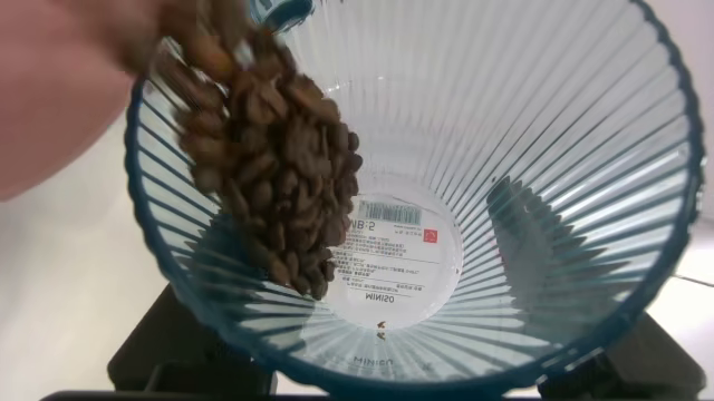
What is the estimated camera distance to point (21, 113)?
0.100 m

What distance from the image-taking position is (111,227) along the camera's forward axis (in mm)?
238

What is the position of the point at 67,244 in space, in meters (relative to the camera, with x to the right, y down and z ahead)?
(-0.165, 0.023, 0.206)

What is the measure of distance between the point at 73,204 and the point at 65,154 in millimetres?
131

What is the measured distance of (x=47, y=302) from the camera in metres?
0.203

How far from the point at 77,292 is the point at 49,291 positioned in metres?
0.023

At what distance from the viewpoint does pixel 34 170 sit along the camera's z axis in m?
0.091

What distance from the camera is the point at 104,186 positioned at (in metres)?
0.221

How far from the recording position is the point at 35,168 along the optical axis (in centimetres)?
9.1

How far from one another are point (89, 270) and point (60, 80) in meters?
0.167

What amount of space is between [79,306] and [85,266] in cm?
2.8

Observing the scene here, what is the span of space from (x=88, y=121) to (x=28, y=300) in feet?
0.481

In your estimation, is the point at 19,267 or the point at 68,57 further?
the point at 19,267

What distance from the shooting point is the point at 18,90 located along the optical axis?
4.02 inches

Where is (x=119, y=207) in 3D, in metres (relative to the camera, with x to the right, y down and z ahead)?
(-0.156, 0.002, 0.240)

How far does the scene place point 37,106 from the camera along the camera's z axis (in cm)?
10.3

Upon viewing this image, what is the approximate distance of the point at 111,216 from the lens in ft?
0.771

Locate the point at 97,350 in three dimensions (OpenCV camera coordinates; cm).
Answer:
(-17.7, 10.1, 24.8)

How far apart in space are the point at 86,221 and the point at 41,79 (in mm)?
137
